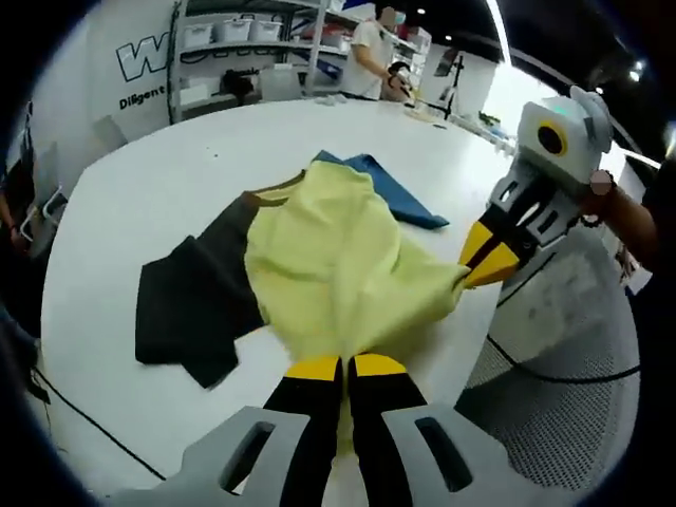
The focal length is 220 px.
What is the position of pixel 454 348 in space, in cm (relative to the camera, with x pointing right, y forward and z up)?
(11.5, 19.6, -9.8)

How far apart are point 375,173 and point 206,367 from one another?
42.3cm

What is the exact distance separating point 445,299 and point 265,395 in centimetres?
15.3

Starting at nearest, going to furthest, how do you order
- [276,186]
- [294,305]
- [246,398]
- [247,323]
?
1. [246,398]
2. [247,323]
3. [294,305]
4. [276,186]

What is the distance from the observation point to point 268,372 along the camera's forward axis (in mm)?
158

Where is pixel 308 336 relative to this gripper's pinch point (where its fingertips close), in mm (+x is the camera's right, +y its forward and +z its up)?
(-27, 60, -22)

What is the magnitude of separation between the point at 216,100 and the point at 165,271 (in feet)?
6.797

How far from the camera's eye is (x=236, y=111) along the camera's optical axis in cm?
75.7

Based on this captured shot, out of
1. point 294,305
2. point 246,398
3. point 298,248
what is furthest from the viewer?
point 298,248

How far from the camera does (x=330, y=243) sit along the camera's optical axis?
26.8 centimetres

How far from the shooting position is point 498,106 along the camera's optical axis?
125.06 inches

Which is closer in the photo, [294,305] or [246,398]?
[246,398]

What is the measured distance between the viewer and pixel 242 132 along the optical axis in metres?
0.534

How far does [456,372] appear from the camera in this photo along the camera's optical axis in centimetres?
17.7

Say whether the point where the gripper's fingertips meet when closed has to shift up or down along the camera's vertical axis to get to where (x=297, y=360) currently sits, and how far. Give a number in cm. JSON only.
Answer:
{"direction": "down", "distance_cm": 3.9}

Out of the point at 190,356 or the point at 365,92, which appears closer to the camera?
the point at 190,356

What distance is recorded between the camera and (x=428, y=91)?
11.970ft

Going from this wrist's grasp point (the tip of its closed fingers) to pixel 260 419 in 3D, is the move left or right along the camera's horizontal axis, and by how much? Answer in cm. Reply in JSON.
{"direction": "left", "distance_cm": 2.2}

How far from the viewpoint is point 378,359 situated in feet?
0.308

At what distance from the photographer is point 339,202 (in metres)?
0.314

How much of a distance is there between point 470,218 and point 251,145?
514mm

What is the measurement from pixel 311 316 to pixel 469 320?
179 millimetres

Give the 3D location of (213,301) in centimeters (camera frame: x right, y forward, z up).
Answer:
(-12.3, 18.4, -4.6)

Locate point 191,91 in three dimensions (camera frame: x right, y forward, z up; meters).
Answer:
(-1.291, 1.191, 1.378)

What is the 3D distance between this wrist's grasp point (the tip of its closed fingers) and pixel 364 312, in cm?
2.3

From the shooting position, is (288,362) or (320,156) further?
(320,156)

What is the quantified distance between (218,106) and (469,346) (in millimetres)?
2513
